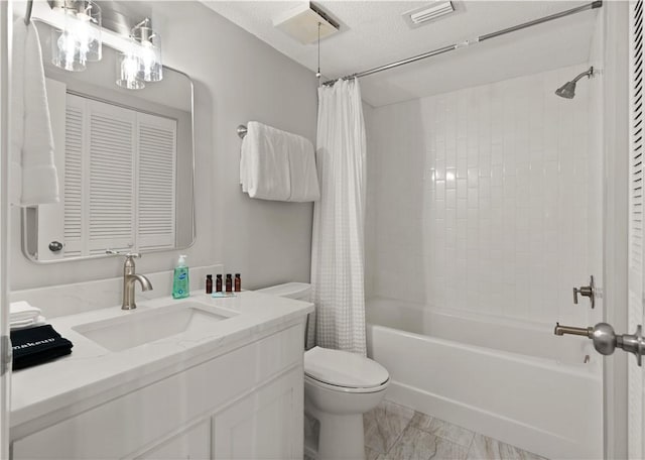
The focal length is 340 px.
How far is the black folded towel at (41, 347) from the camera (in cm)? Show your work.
Endpoints: (12, 354), (72, 344)
Physical size ≈ 15.0 cm
Apparent size = √((72 − 12)² + (354 − 344)²) = 61 px
Depth = focal length × physical size ÷ apparent size = 340 × 15.0 ÷ 61 = 83.6 cm
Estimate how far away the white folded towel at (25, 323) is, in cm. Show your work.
Endpoints: (9, 324), (45, 318)
Physical size ≈ 9.9 cm
Apparent size = √((45 − 9)² + (324 − 318)²) = 36 px
Depth = focal length × physical size ÷ apparent size = 340 × 9.9 ÷ 36 = 93.5 cm
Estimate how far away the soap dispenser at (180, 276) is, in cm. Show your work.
Endpoints: (181, 254), (180, 298)
Physical size ≈ 19.2 cm
Apparent size = √((181 − 180)² + (298 − 254)²) = 44 px
Depth = focal length × physical size ÷ apparent size = 340 × 19.2 ÷ 44 = 148.4 cm
